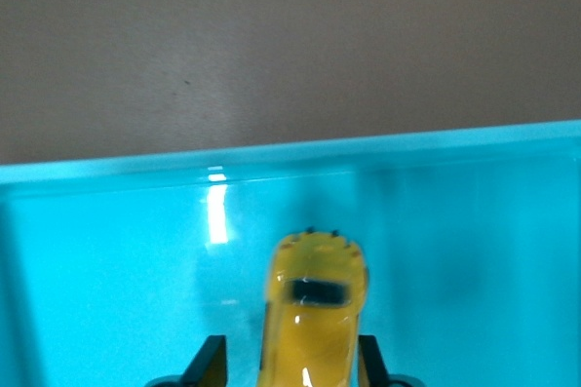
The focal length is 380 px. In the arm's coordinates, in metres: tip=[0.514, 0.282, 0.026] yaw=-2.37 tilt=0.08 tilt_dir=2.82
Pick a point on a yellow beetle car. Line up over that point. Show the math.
Yellow beetle car: pixel (309, 347)
Spot straight below the gripper: (291, 353)
Error right in the image ≈ 0.007 m
Error up in the image ≈ 0.009 m
Image right, in the arm's axes = (cos(yaw), sin(yaw)) = (cos(-2.37), sin(-2.37)) = (-0.717, -0.697)
Image up, in the arm's axes = (-sin(yaw), cos(yaw)) = (0.697, -0.717)
Move = error right × image right + error up × image up = 0.007 × (-0.717, -0.697) + 0.009 × (0.697, -0.717) = (0.001, -0.011) m
Goal = tip + move = (0.514, 0.282) + (0.001, -0.011) = (0.515, 0.271) m
Length of the move = √(0.001² + (-0.011)²) = 0.011 m
Lined up before the move (within 0.02 m)? 0.011 < 0.02, so yes
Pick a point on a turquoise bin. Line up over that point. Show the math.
Turquoise bin: pixel (116, 266)
Spot straight below the gripper: (291, 353)
Error right in the image ≈ -0.087 m
Error up in the image ≈ 0.032 m
Image right, in the arm's axes = (cos(yaw), sin(yaw)) = (cos(-2.37), sin(-2.37)) = (-0.717, -0.697)
Image up, in the arm's axes = (-sin(yaw), cos(yaw)) = (0.697, -0.717)
Move = error right × image right + error up × image up = -0.087 × (-0.717, -0.697) + 0.032 × (0.697, -0.717) = (0.085, 0.038) m
Goal = tip + move = (0.514, 0.282) + (0.085, 0.038) = (0.599, 0.320) m
Length of the move = √(0.085² + 0.038²) = 0.093 m
Lined up before the move (within 0.02 m)? 0.093 ≥ 0.02, so no
